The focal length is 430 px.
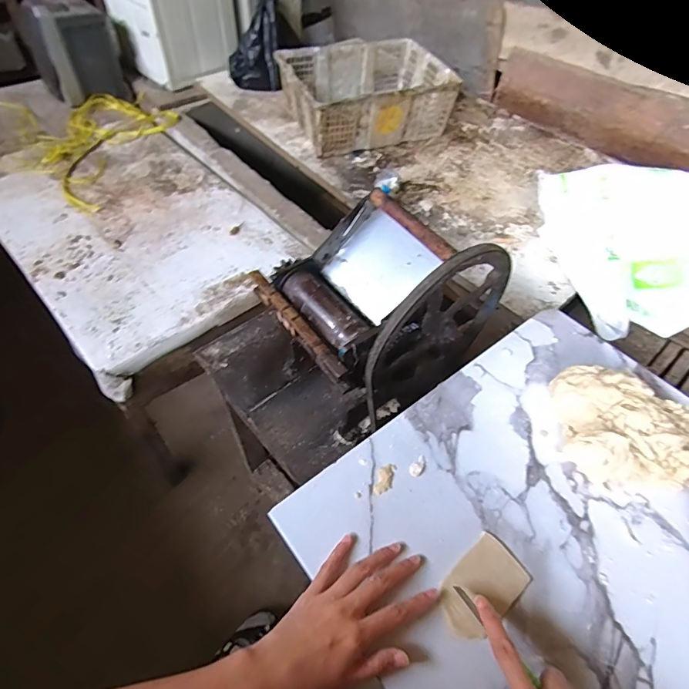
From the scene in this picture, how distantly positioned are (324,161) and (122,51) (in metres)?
0.963

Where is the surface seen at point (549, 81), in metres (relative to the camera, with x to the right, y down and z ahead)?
(0.657, -0.841, 1.374)

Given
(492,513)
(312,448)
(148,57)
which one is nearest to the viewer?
(492,513)

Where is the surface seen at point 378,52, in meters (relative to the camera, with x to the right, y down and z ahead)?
(0.109, -0.950, 1.396)

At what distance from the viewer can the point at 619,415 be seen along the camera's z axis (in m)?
0.466

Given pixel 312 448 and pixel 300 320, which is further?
pixel 312 448

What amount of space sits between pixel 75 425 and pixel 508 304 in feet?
4.175

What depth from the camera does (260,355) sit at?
840 millimetres

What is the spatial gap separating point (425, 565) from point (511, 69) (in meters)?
1.586

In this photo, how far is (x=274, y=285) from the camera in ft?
2.100

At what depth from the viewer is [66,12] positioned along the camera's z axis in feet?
4.158

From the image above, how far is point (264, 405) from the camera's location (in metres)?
0.771

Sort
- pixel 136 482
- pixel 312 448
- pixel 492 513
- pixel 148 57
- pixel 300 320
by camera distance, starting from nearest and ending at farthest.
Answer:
pixel 492 513 → pixel 300 320 → pixel 312 448 → pixel 136 482 → pixel 148 57

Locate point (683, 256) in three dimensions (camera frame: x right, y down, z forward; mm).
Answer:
(675, -176, 856)

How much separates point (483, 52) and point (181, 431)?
161.0cm

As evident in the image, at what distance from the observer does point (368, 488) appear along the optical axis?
46.0 centimetres

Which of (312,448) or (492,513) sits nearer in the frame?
(492,513)

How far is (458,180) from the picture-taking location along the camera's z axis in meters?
1.221

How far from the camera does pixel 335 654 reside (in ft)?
1.088

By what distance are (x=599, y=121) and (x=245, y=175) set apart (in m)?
1.104

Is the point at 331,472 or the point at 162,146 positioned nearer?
the point at 331,472

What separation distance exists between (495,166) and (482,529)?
1.153m

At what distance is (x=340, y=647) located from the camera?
0.335 m
